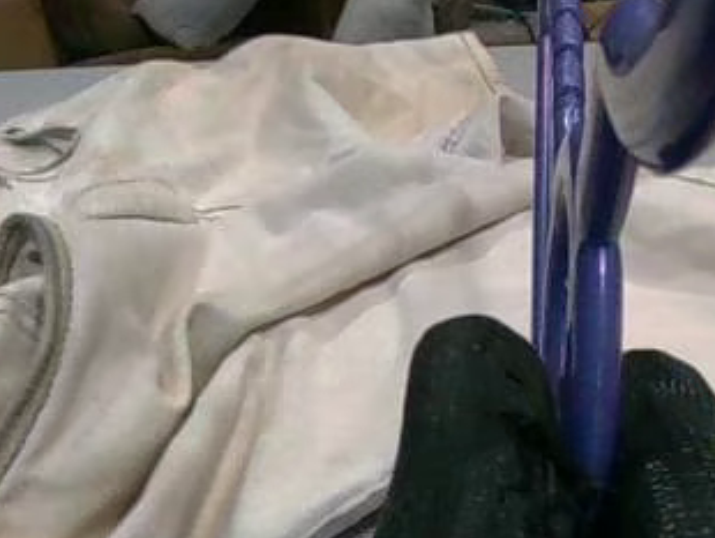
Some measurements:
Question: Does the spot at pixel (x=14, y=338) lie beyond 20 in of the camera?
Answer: No

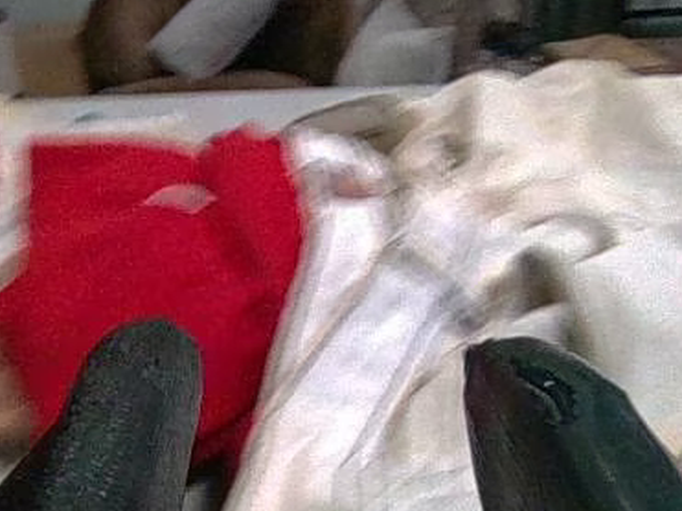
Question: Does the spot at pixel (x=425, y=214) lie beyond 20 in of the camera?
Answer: No

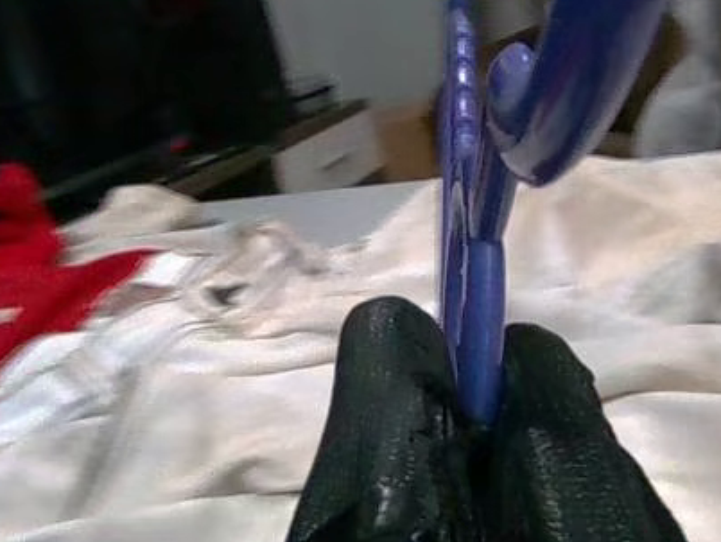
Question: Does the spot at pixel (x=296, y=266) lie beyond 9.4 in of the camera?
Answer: Yes

